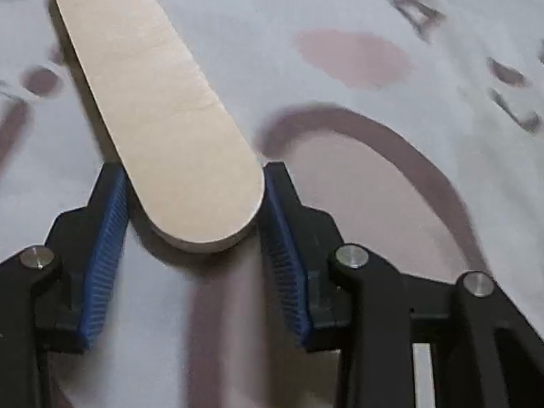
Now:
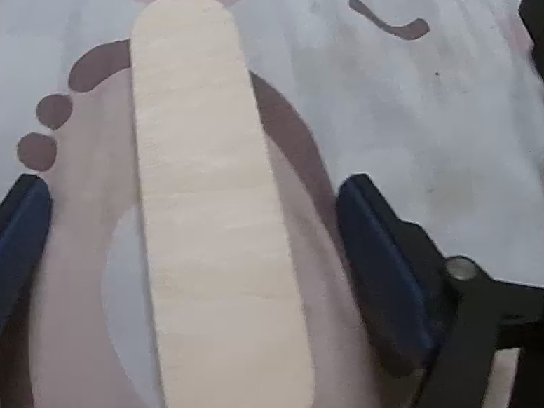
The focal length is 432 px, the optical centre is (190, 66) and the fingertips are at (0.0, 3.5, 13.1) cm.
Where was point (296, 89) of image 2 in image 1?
[457, 175]
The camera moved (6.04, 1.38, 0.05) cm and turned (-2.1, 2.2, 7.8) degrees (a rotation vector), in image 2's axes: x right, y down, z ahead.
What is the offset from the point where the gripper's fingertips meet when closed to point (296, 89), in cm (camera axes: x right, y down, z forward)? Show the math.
Match in image 1: (457, 175)
Lens distortion: too large to triangulate
Estimated depth ≈ 13.4 cm
Right of the camera = (x - centre x) · depth / focal length = (296 - 190) · 13.4 / 432 = 3.3 cm
Down from the camera = (y - centre y) · depth / focal length = (89 - 66) · 13.4 / 432 = 0.7 cm
Offset = (right, down, depth) - fingertips = (3.3, 0.7, 13.4) - (0.0, 3.5, 13.1) = (3.3, -2.8, 0.3) cm
Between the fingers? no
